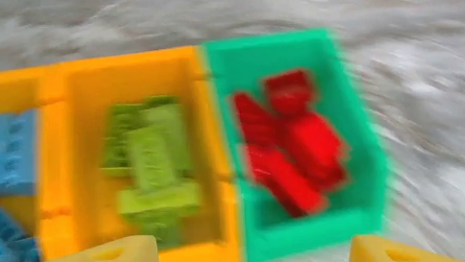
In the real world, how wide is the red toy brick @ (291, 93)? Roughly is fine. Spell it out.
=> Five centimetres
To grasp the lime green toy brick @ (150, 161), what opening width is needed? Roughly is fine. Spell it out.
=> Three centimetres
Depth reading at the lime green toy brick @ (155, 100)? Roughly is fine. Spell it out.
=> Thirty-eight centimetres
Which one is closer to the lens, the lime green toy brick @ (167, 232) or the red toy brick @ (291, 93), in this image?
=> The lime green toy brick
